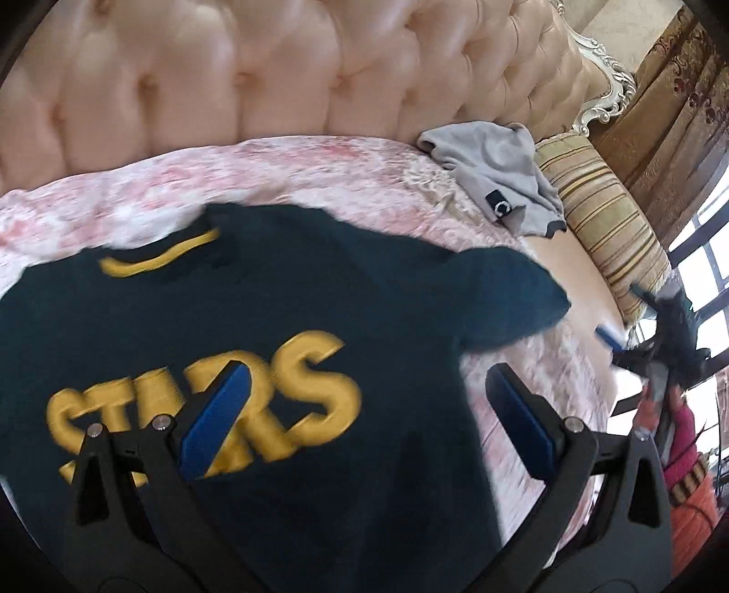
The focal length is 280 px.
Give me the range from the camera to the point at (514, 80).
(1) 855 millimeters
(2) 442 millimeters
2

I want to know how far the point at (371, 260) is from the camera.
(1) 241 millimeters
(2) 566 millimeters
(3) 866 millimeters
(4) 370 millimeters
1

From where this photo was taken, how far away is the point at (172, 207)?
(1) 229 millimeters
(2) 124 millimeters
1

